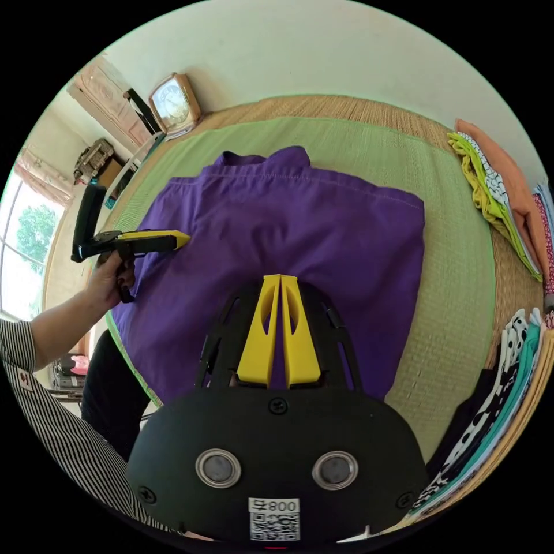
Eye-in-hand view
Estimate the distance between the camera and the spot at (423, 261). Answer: Roughly 17.0 centimetres.
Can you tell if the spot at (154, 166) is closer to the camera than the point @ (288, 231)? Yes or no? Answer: No.
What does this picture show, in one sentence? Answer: A person holding a black and yellow gripper works on a purple cloth item spread over a green woven mat, with stacks of colorful folded fabrics off to the right.
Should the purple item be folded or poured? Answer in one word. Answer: Folded
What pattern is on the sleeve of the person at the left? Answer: It has narrow dark and light stripes.
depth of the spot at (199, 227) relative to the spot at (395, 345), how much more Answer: Roughly 10.2 centimetres.
